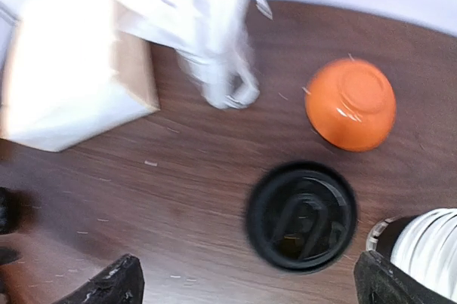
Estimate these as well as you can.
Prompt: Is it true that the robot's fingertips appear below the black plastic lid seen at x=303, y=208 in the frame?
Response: Yes.

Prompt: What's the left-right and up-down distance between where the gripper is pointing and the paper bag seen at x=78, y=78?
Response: Move 19 centimeters to the left and 5 centimeters up.

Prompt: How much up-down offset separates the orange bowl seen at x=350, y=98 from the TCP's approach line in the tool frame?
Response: 2 centimeters up in the tool frame.

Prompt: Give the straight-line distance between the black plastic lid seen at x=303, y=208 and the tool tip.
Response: 9 centimeters.

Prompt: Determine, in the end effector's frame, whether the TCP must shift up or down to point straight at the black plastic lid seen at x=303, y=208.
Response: In the end effector's frame, pointing straight at the black plastic lid seen at x=303, y=208 requires the gripper to move down.

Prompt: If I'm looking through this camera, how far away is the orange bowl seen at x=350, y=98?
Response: Looks like 26 centimeters.

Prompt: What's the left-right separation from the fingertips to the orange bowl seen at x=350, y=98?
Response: 11 centimeters to the right to line up with the orange bowl seen at x=350, y=98.

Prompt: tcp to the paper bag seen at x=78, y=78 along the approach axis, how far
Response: Still 19 centimeters.

